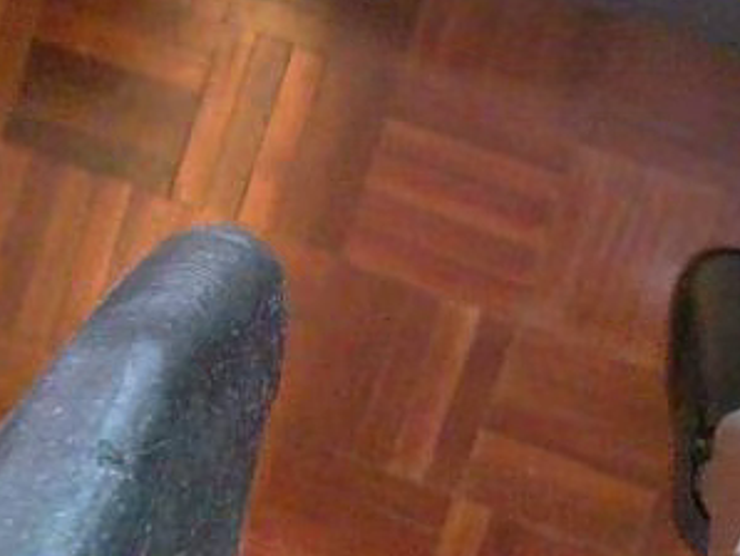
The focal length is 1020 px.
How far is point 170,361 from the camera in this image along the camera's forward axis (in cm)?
7.5

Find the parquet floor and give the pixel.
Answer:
(11, 68)

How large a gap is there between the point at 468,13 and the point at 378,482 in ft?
1.12

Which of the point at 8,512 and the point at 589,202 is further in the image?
the point at 589,202

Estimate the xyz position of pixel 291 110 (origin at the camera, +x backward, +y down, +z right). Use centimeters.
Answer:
(-72.1, -12.1, -5.5)

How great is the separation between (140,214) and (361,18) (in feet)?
0.71

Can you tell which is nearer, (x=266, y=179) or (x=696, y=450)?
(x=696, y=450)

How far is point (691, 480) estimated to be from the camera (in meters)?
0.58

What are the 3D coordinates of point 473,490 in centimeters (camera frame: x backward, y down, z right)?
(-71.2, 15.2, 7.4)

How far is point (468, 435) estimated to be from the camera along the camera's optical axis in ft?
2.33

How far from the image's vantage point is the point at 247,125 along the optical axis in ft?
2.39

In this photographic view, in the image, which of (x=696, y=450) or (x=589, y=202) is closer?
(x=696, y=450)

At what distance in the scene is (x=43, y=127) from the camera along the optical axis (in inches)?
30.01

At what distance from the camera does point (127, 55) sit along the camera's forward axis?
745 millimetres

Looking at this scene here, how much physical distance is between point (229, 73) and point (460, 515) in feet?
1.18

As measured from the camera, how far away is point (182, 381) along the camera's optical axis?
75 millimetres

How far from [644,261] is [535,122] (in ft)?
0.41

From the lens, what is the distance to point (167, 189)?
0.74 metres
